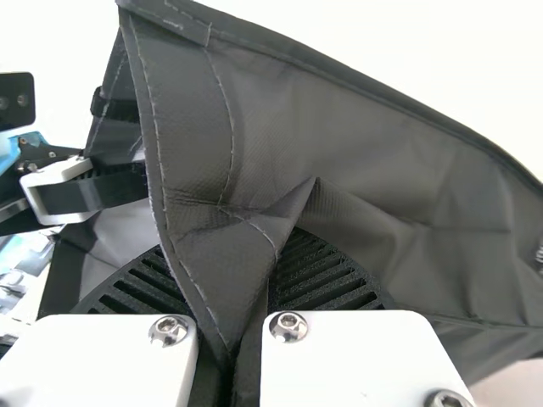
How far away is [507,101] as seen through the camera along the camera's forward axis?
0.518 metres

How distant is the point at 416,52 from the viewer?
519 millimetres

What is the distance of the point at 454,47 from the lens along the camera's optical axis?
19.09 inches

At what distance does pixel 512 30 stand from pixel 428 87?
14.4cm

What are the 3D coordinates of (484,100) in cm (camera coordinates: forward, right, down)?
(53.6, 34.4, -16.7)

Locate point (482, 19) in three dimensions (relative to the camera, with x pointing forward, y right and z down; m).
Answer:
(0.436, 0.278, -0.243)

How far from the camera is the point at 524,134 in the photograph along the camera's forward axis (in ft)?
1.766

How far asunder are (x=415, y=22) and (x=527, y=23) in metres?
0.135

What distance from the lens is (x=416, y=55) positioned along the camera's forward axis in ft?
1.722

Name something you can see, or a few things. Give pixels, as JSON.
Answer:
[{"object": "bag", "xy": [383, 161]}]

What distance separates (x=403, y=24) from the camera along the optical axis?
0.492 metres

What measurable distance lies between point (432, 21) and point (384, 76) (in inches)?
4.72

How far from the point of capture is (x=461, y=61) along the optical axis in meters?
0.499

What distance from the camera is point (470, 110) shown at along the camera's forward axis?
0.563 m
